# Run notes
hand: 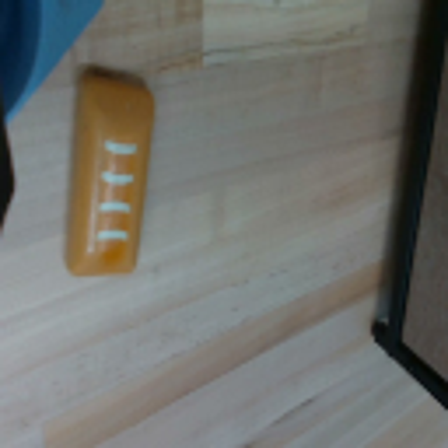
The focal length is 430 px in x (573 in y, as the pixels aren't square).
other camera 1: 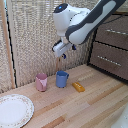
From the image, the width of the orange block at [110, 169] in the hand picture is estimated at 2.0 inches.
